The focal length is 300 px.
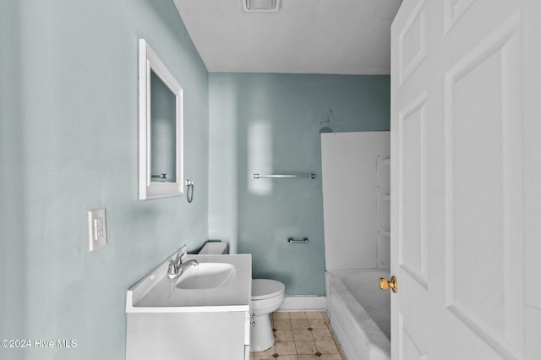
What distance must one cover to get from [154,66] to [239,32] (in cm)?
96

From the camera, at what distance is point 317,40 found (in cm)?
230

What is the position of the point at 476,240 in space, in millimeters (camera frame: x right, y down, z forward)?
(453, 133, 660)

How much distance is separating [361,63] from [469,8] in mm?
2175

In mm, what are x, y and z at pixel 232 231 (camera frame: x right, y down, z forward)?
(-363, 494, 2893)

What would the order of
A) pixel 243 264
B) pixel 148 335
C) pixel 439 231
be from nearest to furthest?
1. pixel 439 231
2. pixel 148 335
3. pixel 243 264

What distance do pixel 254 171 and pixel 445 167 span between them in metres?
2.21

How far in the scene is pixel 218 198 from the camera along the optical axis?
2.89 meters

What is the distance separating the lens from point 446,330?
0.76 m

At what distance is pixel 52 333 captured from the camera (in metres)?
0.78

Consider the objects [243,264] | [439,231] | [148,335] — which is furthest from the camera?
[243,264]

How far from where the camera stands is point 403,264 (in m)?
1.08

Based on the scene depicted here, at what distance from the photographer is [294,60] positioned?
2.64 meters

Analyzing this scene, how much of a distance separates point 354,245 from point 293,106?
1.48 metres

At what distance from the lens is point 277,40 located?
2283 mm

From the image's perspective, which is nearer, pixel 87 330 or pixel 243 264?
pixel 87 330

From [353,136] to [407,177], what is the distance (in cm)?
196

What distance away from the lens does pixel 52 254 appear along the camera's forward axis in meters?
0.77

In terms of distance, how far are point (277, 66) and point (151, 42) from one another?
1516 millimetres

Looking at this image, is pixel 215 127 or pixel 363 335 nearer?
pixel 363 335

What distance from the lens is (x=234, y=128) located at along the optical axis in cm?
290

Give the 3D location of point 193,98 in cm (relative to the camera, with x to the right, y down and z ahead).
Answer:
(-59, -63, 231)

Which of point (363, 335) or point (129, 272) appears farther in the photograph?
point (363, 335)
